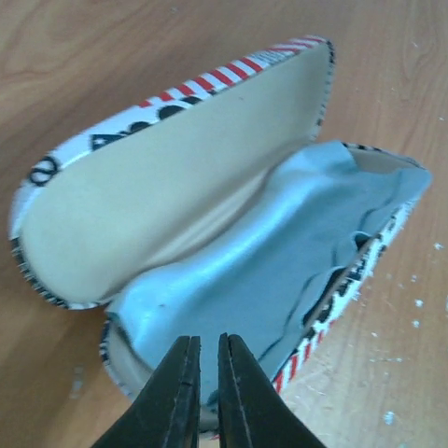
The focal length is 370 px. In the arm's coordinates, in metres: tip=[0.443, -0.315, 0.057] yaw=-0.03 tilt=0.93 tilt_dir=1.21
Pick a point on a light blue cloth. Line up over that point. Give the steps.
Light blue cloth: pixel (250, 285)
Where the gripper would land: (161, 367)
Offset right in the image ≈ 0.025 m
Offset up in the image ≈ 0.028 m
Image right, in the arm's axes = (cos(yaw), sin(yaw)) = (cos(-0.03), sin(-0.03)) = (1.000, -0.030)
Image up, in the arm's axes = (-sin(yaw), cos(yaw)) = (0.030, 1.000)
Move = offset right × image right + offset up × image up = 0.025 × (1.000, -0.030) + 0.028 × (0.030, 1.000) = (0.026, 0.027) m
Target = tip + move = (0.443, -0.315) + (0.026, 0.027) = (0.469, -0.288) m
Length of the move = √(0.026² + 0.027²) = 0.037 m
Lined up to begin with (within 0.02 m)? 0.037 ≥ 0.02, so no
